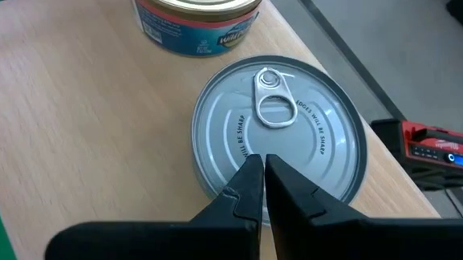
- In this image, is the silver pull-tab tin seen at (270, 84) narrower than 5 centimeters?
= Yes.
